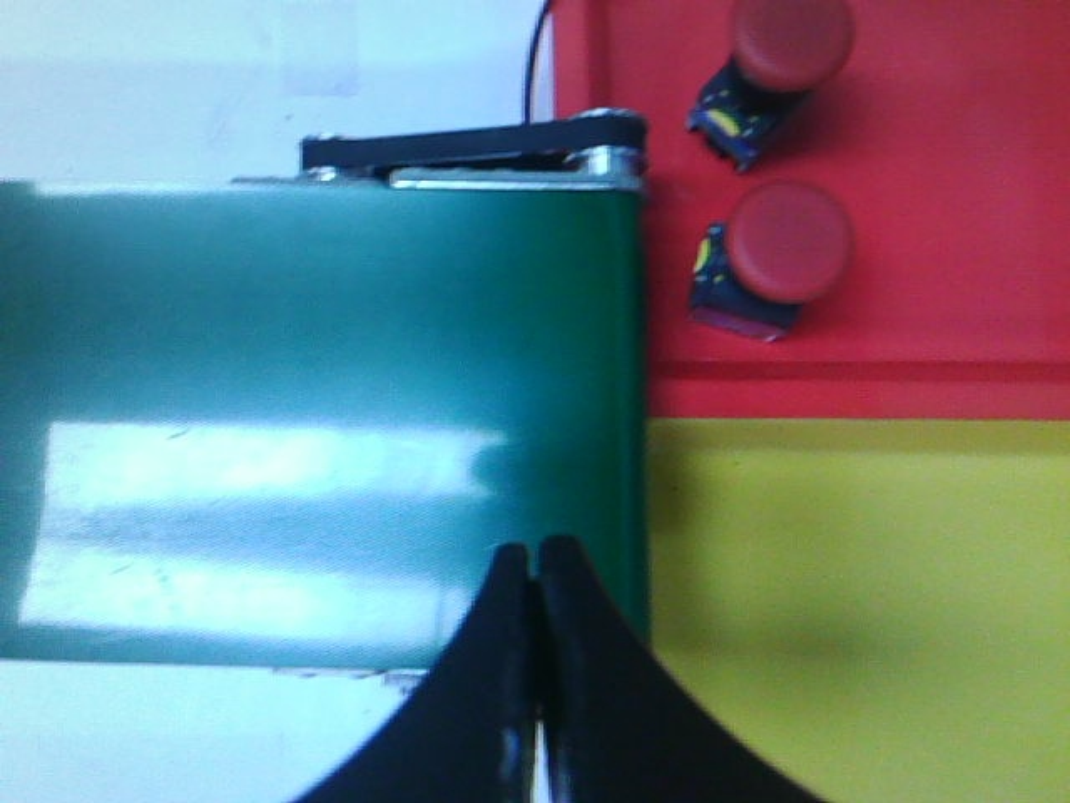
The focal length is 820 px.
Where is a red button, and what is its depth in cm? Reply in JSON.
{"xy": [789, 238], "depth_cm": 24.7}
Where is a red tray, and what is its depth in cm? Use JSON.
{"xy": [938, 134], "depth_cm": 33.4}
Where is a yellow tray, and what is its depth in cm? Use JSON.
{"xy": [863, 576], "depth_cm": 31.1}
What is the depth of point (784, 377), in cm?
29.5
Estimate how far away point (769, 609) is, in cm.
31.0
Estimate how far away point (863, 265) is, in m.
0.326
